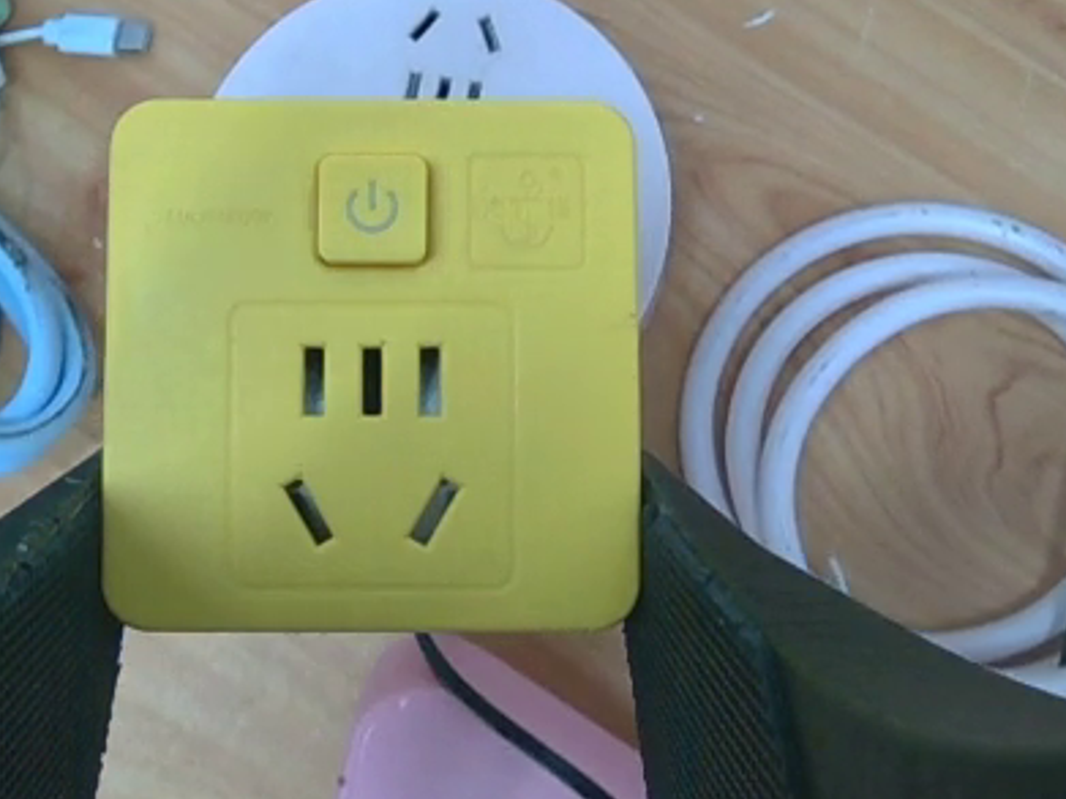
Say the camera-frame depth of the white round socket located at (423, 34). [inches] 9.5 in
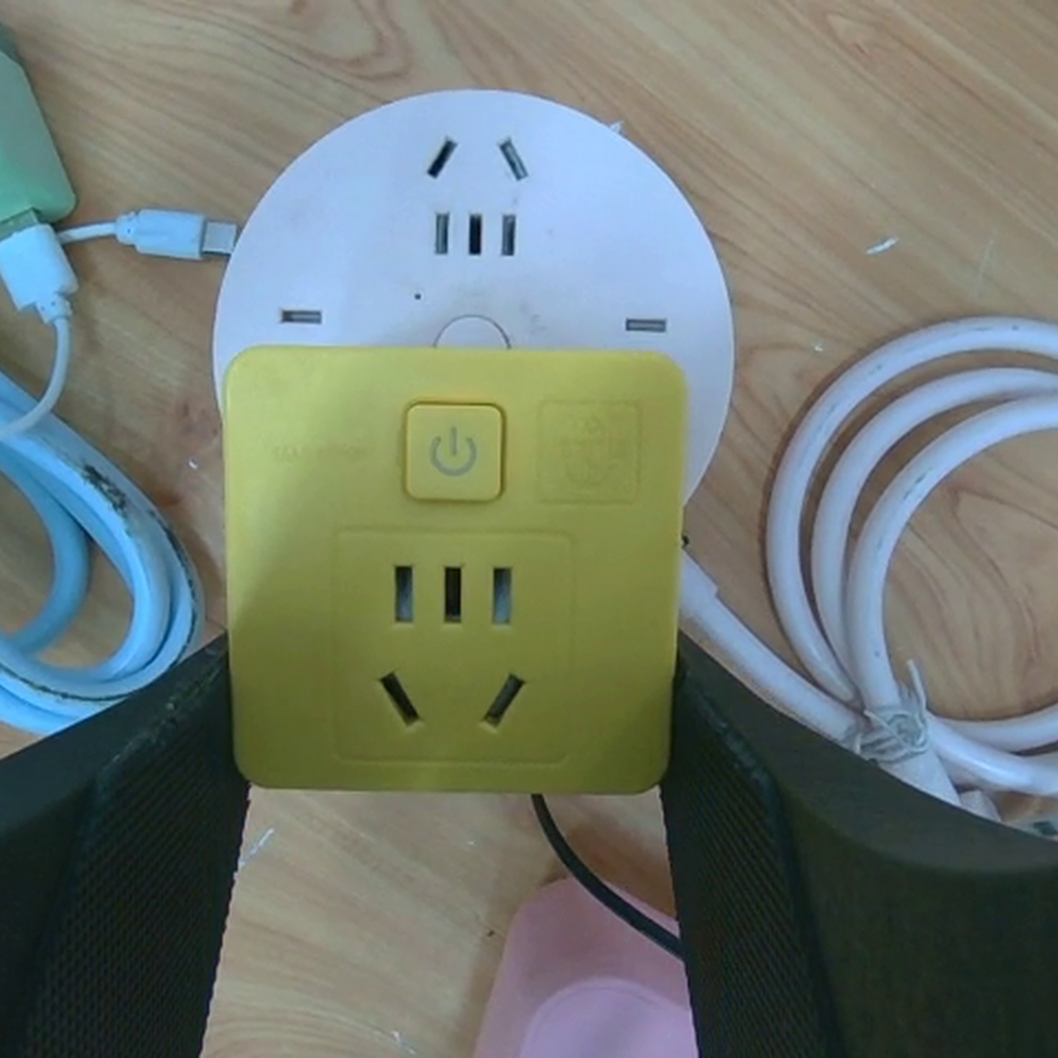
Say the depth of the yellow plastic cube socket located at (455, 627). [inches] 4.9 in
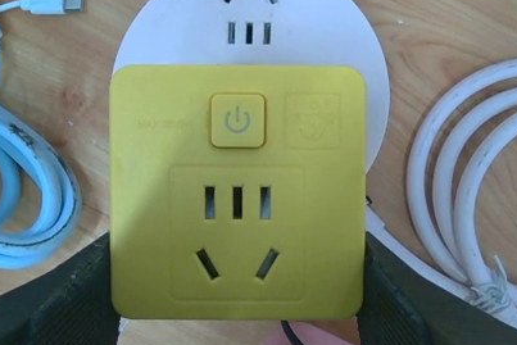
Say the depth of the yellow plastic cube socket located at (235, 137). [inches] 4.8 in
